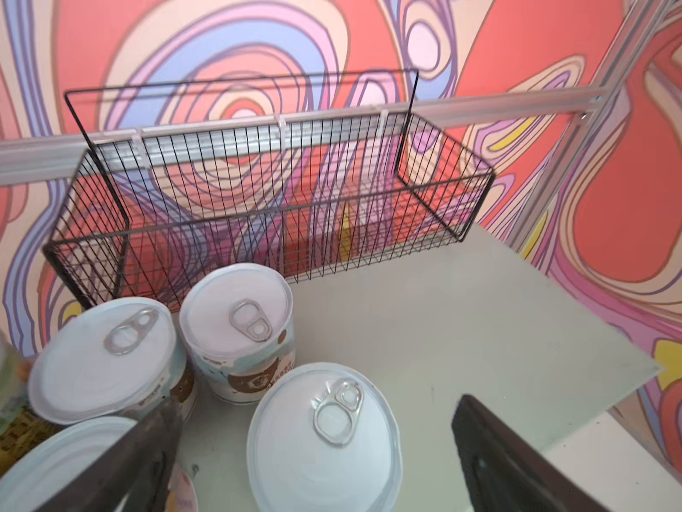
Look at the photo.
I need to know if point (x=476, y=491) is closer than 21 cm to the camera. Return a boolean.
True

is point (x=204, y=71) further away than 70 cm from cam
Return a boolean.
False

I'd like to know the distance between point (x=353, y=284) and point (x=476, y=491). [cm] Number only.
21.4

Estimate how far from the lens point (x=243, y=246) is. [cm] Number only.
45.3

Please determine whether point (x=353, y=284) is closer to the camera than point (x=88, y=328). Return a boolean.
False

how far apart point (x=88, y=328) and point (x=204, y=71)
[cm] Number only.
26.9

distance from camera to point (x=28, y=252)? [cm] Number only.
32.3

